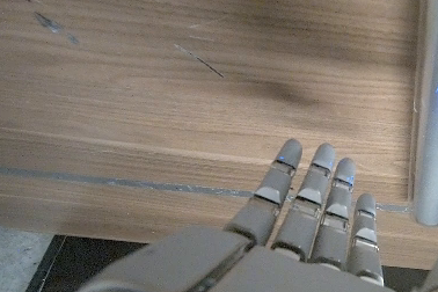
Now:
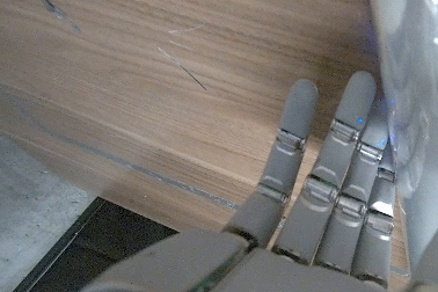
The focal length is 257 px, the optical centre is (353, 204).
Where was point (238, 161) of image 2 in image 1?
[251, 138]
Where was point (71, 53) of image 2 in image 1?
[58, 70]
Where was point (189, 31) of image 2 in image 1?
[210, 25]
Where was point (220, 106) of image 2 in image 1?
[237, 88]
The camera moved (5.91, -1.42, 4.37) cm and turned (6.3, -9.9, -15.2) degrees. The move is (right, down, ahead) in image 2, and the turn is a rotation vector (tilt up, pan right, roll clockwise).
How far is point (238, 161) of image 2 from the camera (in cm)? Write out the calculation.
Match in image 1: (251, 138)
Lens distortion: small, but non-square pixels can throw off triangulation
Estimated depth ≈ 21.7 cm
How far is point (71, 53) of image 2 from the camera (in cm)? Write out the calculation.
Match in image 1: (58, 70)
Lens distortion: small, but non-square pixels can throw off triangulation
Estimated depth ≈ 19.7 cm
